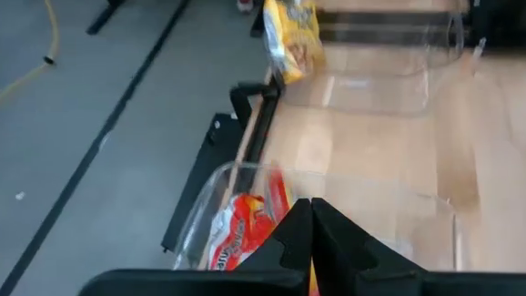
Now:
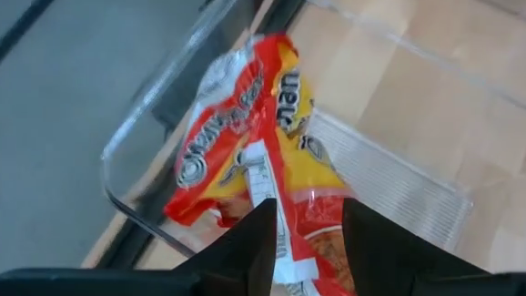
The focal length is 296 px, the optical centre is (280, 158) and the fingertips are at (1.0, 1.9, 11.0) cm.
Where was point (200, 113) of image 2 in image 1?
[214, 251]
